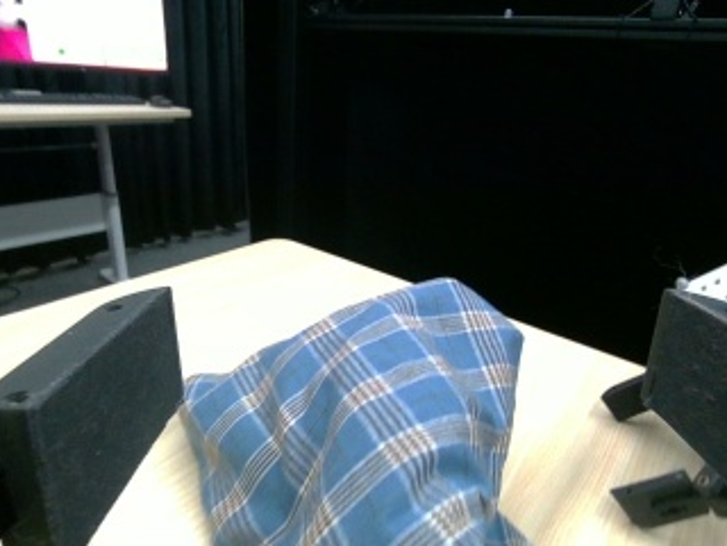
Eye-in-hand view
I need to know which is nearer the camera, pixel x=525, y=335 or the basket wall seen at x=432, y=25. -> I don't see the basket wall anywhere in the frame.
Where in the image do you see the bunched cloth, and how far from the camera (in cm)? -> x=375, y=428, 18.7 cm
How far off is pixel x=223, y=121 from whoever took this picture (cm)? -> Maybe 252.5 cm.
